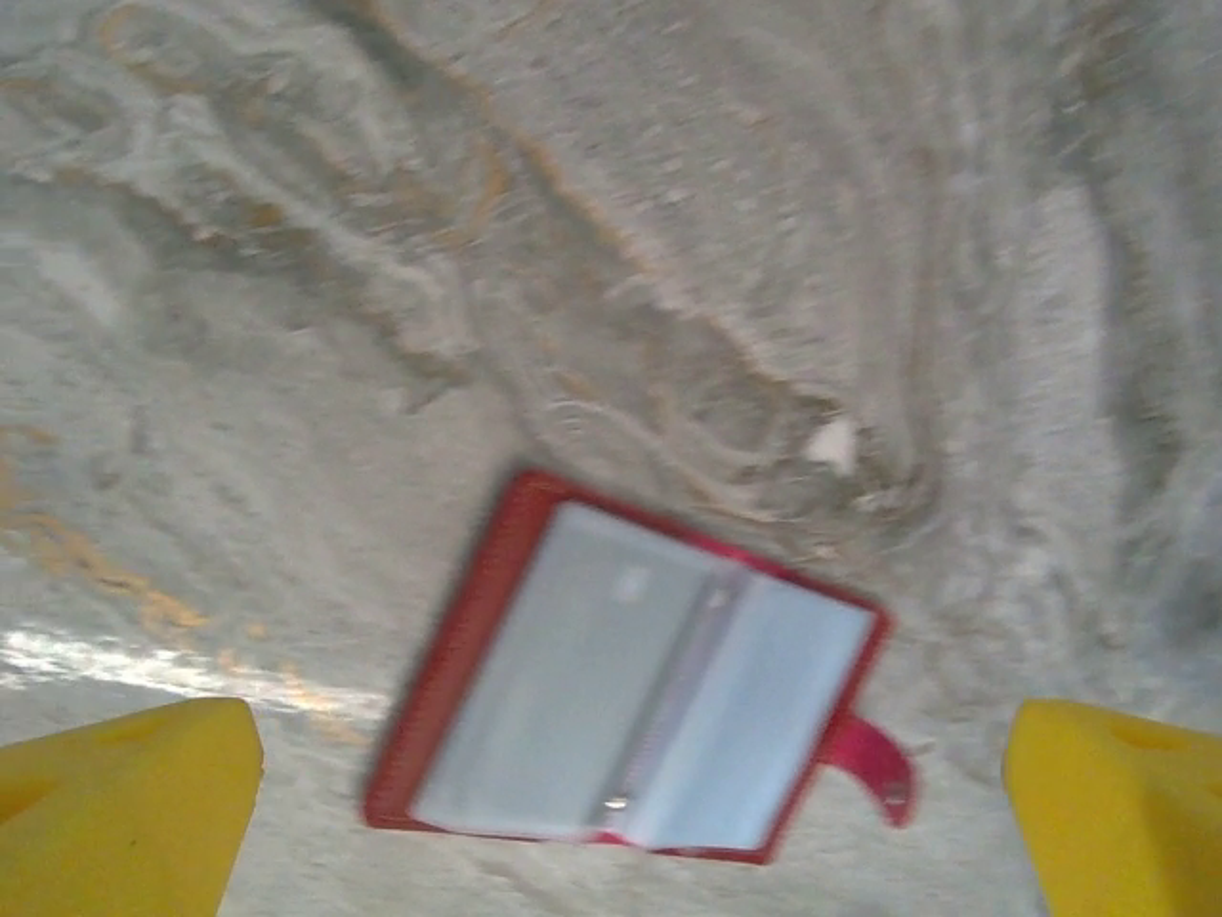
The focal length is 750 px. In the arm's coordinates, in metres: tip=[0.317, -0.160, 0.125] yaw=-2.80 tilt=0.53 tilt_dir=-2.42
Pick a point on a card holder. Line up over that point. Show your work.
Card holder: at (631, 698)
Going straight down, the gripper lands at: (422, 505)
Offset right in the image ≈ 0.058 m
Offset up in the image ≈ -0.070 m
Image right, in the arm's axes = (cos(yaw), sin(yaw)) = (cos(-2.80), sin(-2.80)) = (-0.942, -0.335)
Image up, in the arm's axes = (-sin(yaw), cos(yaw)) = (0.335, -0.942)
Move = offset right * image right + offset up * image up = 0.058 * (-0.942, -0.335) + (-0.070) * (0.335, -0.942) = (-0.078, 0.047) m
Goal = tip + move = (0.317, -0.160) + (-0.078, 0.047) = (0.239, -0.113) m
Distance to move = sqrt((-0.078)^2 + 0.047^2) = 0.091 m
Already lined up (within 0.02 m)? 0.091 >= 0.02, so no
